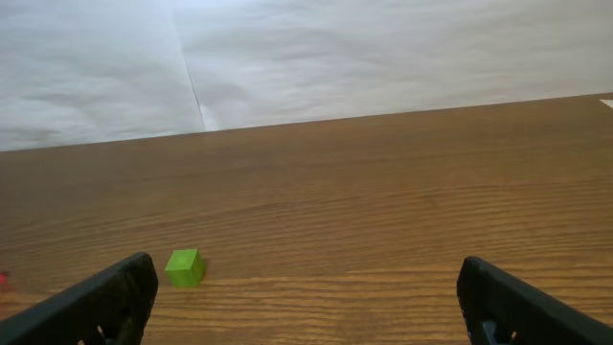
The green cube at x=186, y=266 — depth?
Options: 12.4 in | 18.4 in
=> 12.4 in
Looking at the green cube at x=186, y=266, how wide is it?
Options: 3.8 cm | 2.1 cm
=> 3.8 cm
